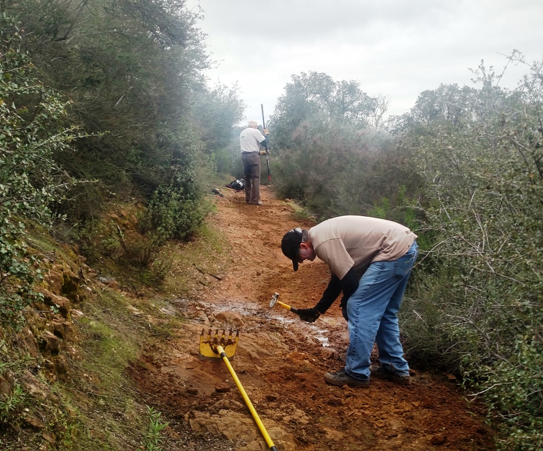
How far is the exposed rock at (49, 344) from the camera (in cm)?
299.4
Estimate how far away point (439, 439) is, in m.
3.119
